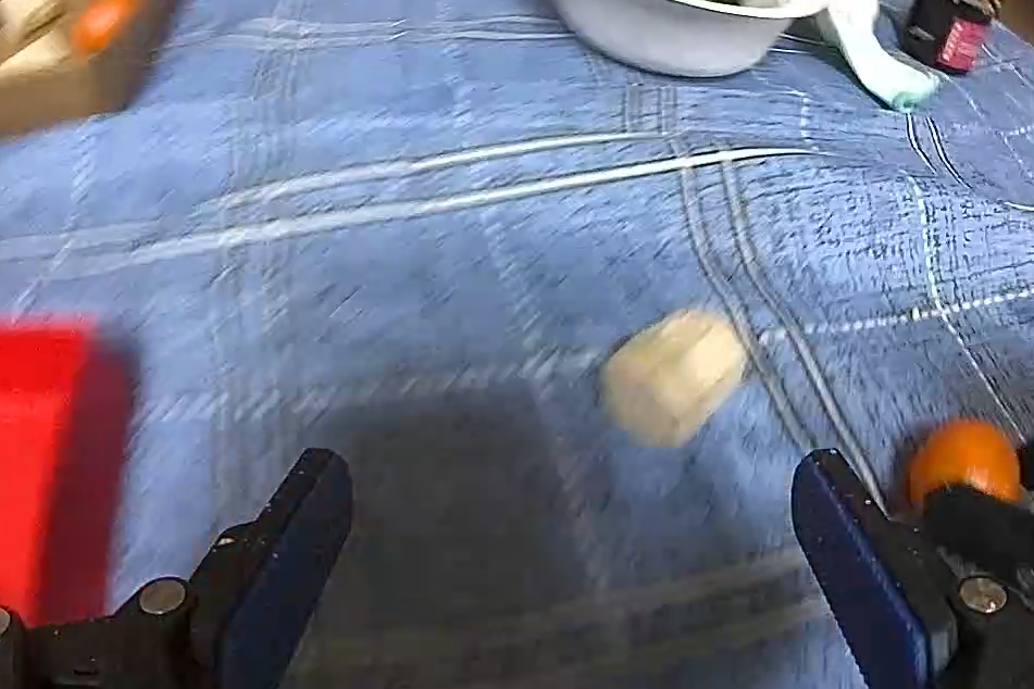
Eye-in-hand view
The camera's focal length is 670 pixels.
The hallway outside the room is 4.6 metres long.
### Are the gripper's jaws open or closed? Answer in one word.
Open

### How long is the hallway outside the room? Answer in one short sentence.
The hallway is 4.6 metres long.

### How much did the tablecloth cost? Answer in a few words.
The photo can't show that.

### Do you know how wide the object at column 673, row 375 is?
40 mm

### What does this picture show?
A gripper with two dark jaws is held above a blue patterned cloth with a pale chunk, an orange round object, something red and a white bowl on it.

